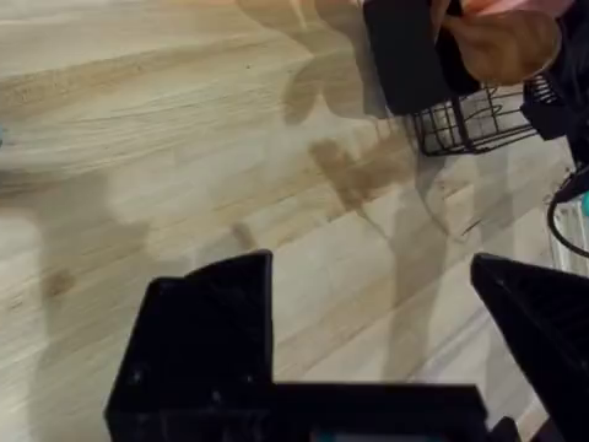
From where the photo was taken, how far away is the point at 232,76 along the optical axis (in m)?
0.471

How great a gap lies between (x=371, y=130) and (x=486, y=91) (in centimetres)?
25.2

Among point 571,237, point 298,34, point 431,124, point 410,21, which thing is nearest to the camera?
point 410,21

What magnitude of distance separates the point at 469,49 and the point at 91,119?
0.343 meters

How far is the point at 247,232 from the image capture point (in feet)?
1.519

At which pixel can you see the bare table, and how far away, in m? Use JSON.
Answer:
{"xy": [192, 160], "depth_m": 0.437}

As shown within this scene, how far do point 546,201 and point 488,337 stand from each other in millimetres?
281

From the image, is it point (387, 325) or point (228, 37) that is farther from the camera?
point (387, 325)

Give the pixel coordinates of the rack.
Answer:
[468, 123]

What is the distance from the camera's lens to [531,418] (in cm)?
71.7

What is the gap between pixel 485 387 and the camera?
2.160 ft

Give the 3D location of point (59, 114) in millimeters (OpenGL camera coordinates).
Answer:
(-201, 91, -374)

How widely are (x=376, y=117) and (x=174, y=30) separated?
10.65 inches

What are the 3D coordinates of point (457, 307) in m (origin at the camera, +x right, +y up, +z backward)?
(0.228, -0.122, -0.638)

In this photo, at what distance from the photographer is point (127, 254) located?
39.4 cm

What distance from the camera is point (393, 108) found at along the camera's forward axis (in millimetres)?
547

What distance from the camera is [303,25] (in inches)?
20.91

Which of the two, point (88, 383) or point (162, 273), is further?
point (162, 273)

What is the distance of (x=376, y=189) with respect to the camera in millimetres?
571
